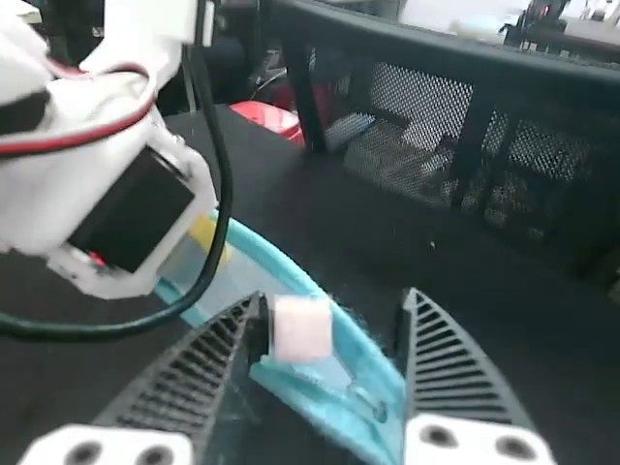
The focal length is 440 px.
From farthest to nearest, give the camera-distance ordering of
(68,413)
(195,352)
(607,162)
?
(607,162) → (68,413) → (195,352)

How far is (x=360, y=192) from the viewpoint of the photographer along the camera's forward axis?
1.642 ft

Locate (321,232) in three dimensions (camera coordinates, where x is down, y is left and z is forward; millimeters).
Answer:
(3, -16, 445)

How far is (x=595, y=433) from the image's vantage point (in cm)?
29.5

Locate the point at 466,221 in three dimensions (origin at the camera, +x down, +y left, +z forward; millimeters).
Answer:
(-9, -174, 474)

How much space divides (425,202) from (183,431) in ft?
1.455

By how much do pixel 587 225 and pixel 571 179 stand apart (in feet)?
0.180

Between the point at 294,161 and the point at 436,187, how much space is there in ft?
0.568

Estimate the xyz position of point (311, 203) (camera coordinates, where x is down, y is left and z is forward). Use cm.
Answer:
(-2.8, -0.7, 48.0)

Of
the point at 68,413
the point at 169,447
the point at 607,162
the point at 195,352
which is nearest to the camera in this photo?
the point at 169,447

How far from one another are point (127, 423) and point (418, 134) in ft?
1.557

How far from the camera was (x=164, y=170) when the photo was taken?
12.5 cm

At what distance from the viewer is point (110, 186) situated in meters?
0.117

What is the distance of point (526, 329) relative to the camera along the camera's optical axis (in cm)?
35.9

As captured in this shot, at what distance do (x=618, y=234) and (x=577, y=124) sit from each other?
128 millimetres

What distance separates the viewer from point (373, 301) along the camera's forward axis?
1.236 feet

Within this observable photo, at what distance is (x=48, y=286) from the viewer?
1.248 feet

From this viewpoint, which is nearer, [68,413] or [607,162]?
[68,413]

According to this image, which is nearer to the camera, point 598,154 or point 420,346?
point 420,346

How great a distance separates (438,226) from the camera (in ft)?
1.502

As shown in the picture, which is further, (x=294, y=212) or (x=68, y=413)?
(x=294, y=212)

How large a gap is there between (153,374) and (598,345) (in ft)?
1.230

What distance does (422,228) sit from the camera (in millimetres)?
455
